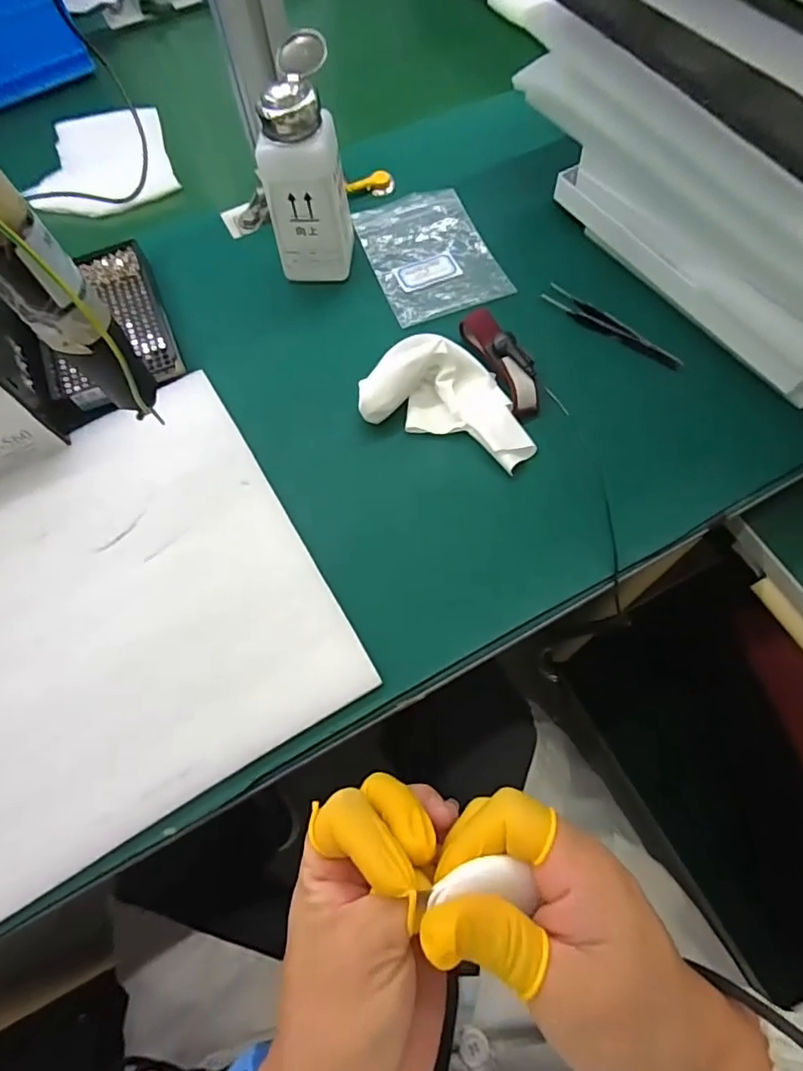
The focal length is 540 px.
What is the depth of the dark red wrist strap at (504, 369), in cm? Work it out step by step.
Opposite edges: (468, 313), (538, 414)
True size parallel to the image plane ≈ 8.8 cm
Apparent size = sqrt((538 - 468)^2 + (414 - 313)^2) = 123 px
Distance from the camera = focal length * true size / apparent size = 540 * 8.8 / 123 = 38.6 cm
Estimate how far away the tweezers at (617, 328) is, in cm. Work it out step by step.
Opposite edges: (546, 292), (681, 366)
True size parallel to the image plane ≈ 11.5 cm
Apparent size = sqrt((681 - 546)^2 + (366 - 292)^2) = 154 px
Distance from the camera = focal length * true size / apparent size = 540 * 11.5 / 154 = 40.3 cm
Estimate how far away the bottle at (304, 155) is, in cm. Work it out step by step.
Opposite edges: (288, 36), (323, 283)
True size parallel to the image plane ≈ 18.0 cm
Apparent size = sqrt((323 - 288)^2 + (283 - 36)^2) = 249 px
Distance from the camera = focal length * true size / apparent size = 540 * 18.0 / 249 = 39.0 cm
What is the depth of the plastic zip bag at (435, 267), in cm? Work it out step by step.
Opposite edges: (410, 194), (464, 310)
True size parallel to the image plane ≈ 10.6 cm
Apparent size = sqrt((464 - 410)^2 + (310 - 194)^2) = 128 px
Distance from the camera = focal length * true size / apparent size = 540 * 10.6 / 128 = 44.7 cm
